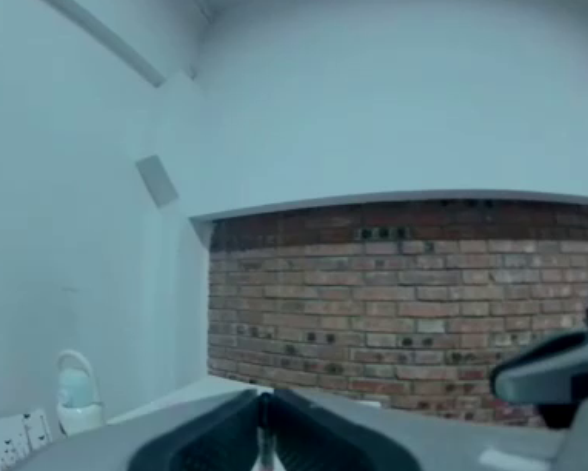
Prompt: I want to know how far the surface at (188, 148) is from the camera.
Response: Roughly 97.8 cm.

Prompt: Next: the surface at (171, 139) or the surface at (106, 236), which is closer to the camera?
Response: The surface at (106, 236).

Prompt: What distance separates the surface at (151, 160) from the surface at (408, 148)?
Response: Roughly 95.8 cm.

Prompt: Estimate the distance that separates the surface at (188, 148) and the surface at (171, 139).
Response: Roughly 10.3 cm.

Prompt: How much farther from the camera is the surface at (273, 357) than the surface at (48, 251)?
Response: Roughly 37.7 cm.

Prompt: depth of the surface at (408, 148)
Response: Roughly 77.7 cm.

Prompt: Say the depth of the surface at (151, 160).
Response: Roughly 82.6 cm.

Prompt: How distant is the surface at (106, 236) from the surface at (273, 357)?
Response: Roughly 80.2 cm.

